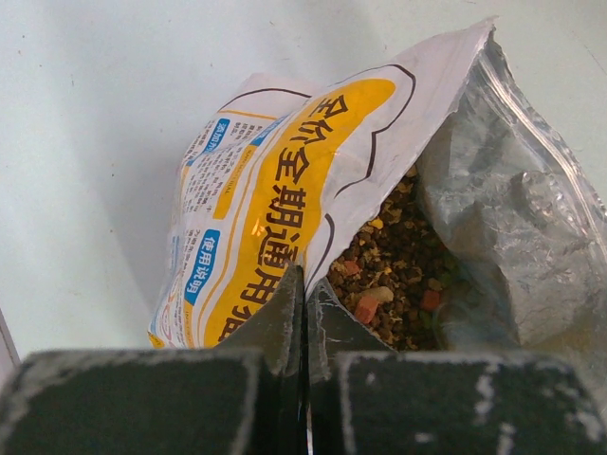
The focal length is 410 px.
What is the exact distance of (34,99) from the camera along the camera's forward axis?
0.44m

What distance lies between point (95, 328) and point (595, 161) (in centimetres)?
53.0

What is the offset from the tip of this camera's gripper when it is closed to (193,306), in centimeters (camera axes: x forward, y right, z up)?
(4.2, -5.3, -1.9)

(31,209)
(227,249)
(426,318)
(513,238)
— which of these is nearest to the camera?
(227,249)

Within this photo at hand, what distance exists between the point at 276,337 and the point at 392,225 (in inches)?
8.39

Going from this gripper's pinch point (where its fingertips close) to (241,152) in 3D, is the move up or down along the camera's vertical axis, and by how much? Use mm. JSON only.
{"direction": "up", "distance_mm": 56}

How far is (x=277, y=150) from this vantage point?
0.585ft

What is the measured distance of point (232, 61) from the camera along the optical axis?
1.398 ft

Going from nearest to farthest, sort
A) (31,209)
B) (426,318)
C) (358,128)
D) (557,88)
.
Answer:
(358,128) < (426,318) < (557,88) < (31,209)

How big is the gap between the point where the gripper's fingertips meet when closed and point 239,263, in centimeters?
3.6

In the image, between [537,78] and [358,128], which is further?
[537,78]

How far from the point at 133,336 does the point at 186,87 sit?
26.3 centimetres

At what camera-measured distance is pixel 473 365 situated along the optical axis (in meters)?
0.03

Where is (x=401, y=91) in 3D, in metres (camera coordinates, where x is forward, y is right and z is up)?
(0.161, 0.039, 0.054)

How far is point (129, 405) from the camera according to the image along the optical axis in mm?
32

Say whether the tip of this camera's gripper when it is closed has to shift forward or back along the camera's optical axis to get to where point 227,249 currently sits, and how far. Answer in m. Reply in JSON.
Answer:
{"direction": "forward", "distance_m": 0.030}

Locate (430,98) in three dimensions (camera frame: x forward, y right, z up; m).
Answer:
(0.148, 0.046, 0.047)

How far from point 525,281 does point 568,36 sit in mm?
331

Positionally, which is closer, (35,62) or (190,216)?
(190,216)

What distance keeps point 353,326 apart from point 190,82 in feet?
1.32

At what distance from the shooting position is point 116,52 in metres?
0.44

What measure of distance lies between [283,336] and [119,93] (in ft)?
1.42

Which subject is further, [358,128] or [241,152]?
[241,152]

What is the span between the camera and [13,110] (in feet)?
1.46

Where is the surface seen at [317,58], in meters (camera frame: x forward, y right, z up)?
(0.418, 0.014, 0.174)

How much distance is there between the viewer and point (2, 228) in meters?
0.44

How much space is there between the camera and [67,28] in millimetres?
444
